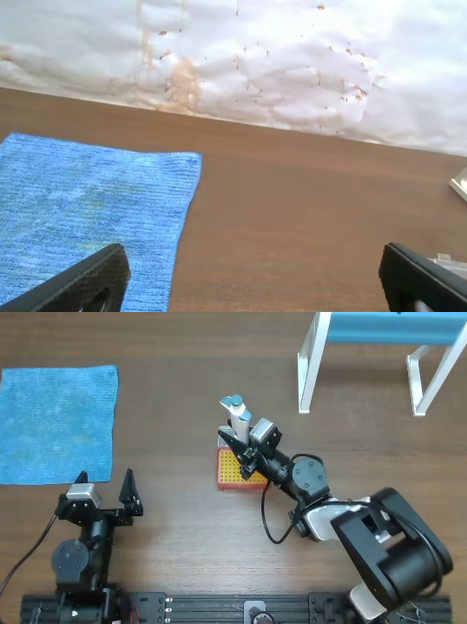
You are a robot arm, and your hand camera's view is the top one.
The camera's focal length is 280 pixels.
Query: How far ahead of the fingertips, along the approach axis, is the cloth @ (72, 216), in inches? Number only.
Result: 6.7
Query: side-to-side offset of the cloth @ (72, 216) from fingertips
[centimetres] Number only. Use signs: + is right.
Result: -21.1
